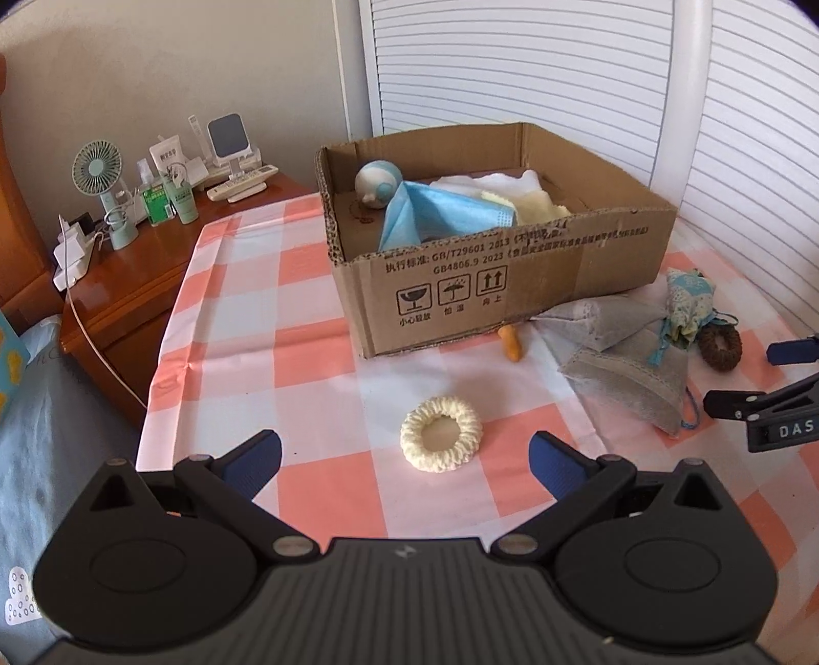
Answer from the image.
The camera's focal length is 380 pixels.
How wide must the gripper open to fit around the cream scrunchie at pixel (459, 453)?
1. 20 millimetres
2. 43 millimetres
2.
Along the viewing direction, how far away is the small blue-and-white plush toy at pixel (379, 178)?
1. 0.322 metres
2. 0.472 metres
1.
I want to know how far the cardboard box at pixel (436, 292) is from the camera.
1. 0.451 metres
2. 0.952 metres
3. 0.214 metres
3.
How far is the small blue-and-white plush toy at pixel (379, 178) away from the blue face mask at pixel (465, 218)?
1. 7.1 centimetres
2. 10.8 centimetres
2.
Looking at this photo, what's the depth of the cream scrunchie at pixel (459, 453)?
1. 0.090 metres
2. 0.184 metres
2.
